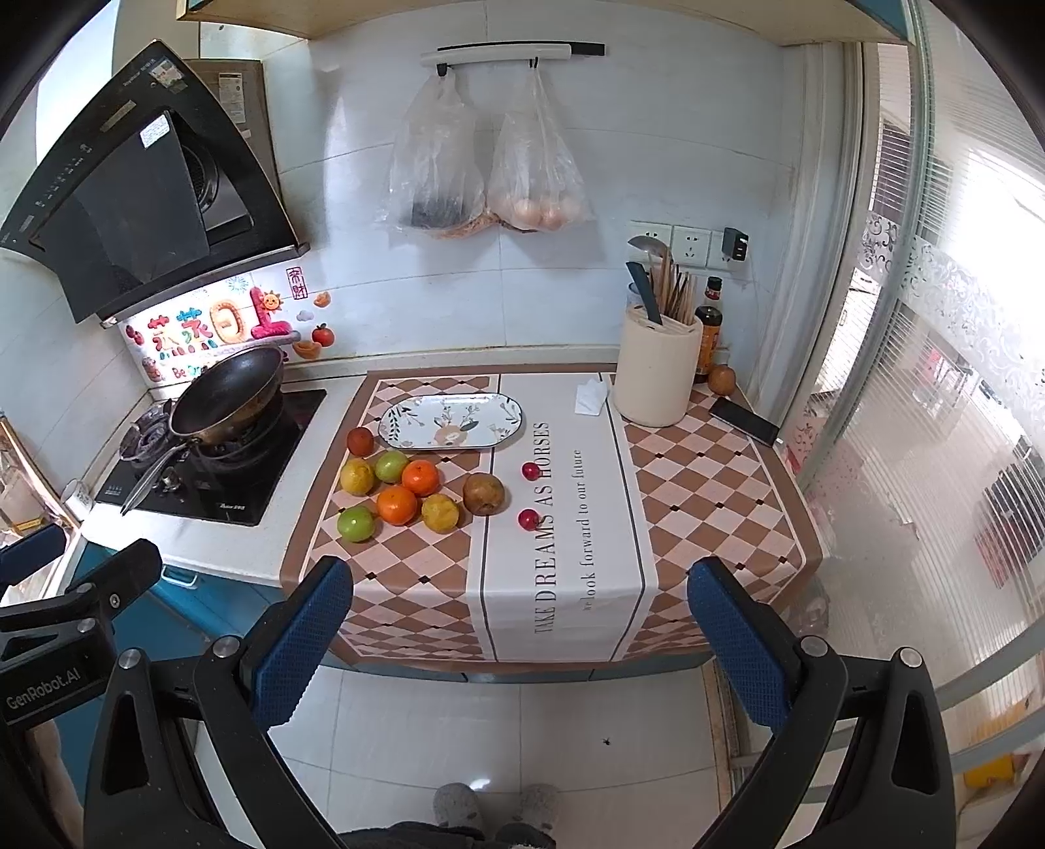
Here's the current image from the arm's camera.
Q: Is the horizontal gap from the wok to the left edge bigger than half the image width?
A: no
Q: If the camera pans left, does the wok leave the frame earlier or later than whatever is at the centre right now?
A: later
